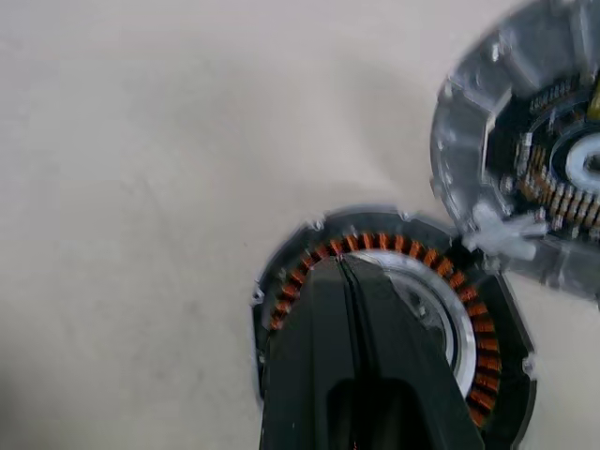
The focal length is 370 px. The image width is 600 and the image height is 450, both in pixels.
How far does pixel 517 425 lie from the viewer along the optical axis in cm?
10.9

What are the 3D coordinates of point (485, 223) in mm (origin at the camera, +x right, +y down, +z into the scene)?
(64, -1, 124)

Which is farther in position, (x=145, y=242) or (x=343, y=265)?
(x=145, y=242)

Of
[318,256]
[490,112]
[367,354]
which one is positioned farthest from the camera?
[318,256]

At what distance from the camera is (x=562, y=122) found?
100 millimetres

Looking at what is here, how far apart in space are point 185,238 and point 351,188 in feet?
0.26

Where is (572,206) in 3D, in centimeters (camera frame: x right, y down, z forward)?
(8.2, -0.6, 10.9)

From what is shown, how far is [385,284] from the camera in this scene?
7.4 centimetres

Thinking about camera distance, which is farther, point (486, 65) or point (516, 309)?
point (516, 309)

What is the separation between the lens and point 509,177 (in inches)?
4.56

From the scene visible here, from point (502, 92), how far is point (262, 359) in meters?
0.11

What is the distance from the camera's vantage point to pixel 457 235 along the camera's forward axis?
0.14m

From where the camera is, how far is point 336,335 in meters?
0.07

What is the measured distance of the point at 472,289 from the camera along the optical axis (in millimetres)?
133

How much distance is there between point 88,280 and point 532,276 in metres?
0.16

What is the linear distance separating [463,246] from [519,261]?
1.8cm

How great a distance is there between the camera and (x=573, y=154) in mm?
103

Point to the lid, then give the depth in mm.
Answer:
(510, 159), 113 mm
